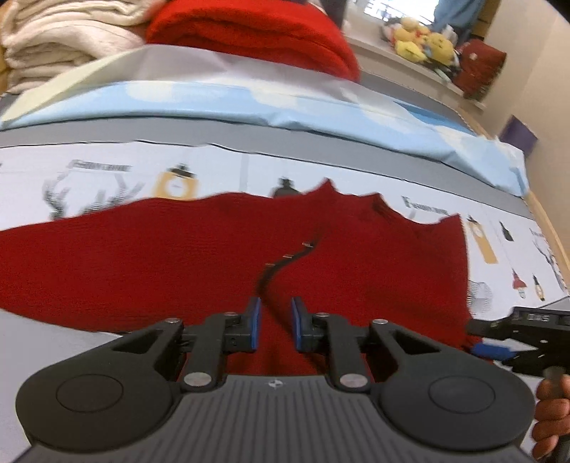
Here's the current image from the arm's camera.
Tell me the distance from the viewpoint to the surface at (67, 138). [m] 0.374 m
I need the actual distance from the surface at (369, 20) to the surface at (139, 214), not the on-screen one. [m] 1.853 m
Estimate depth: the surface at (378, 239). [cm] 36.8 cm
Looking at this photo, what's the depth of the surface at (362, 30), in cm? 106.1 cm
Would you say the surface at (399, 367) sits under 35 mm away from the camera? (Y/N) N
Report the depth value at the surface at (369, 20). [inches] 48.6 in
